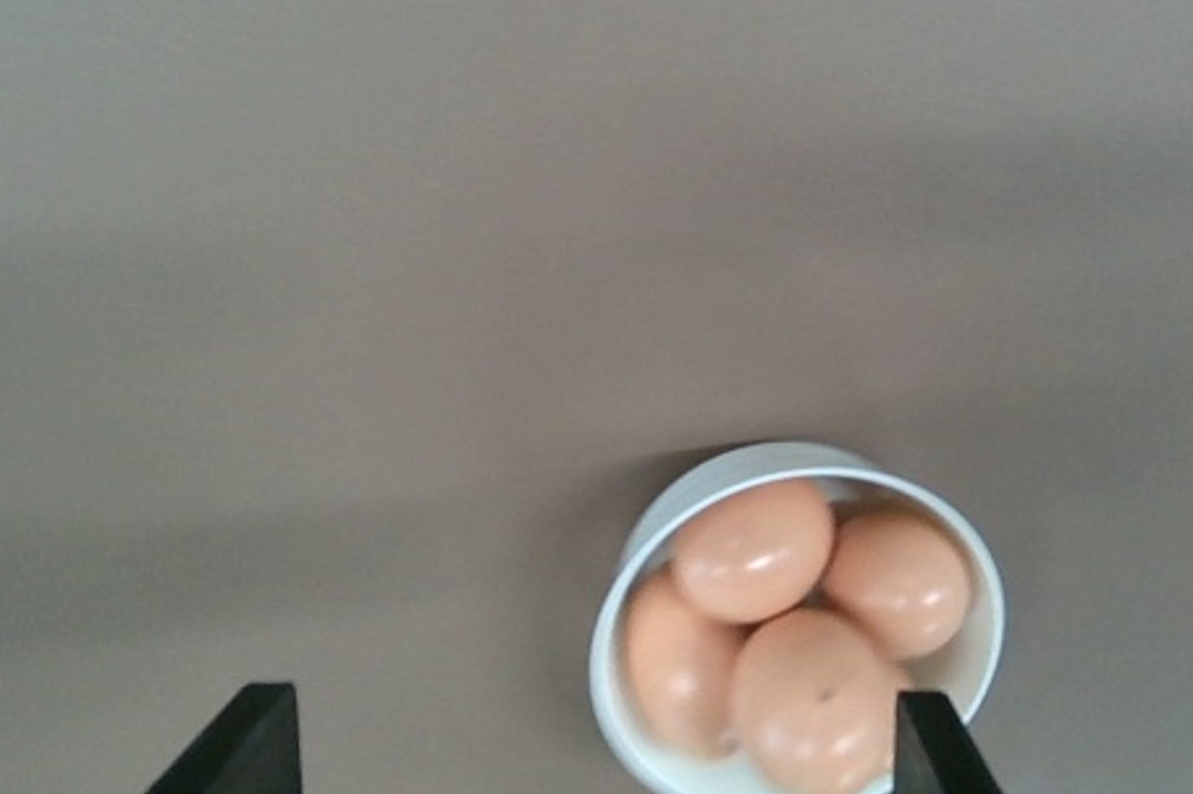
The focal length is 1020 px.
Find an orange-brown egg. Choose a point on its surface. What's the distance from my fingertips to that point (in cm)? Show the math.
Where the fingertips would meet: at (605, 711), depth ~ 16.4 cm
Orange-brown egg: at (751, 554), depth ~ 27.5 cm
Ahead = object depth - fingertip depth = 27.5 - 16.4 = 11.1 cm
Right of the fingertips ~ 3.2 cm
Down from the fingertips ~ -0.2 cm
Straight-line distance = sqrt(ahead**2 + right**2 + down**2) = sqrt(11.1**2 + 3.2**2 + (-0.2)**2) = 11.6 cm
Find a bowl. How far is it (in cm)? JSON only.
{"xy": [727, 790], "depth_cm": 30.1}
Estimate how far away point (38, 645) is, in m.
0.307
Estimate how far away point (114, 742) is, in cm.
32.0
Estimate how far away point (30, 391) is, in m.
0.283
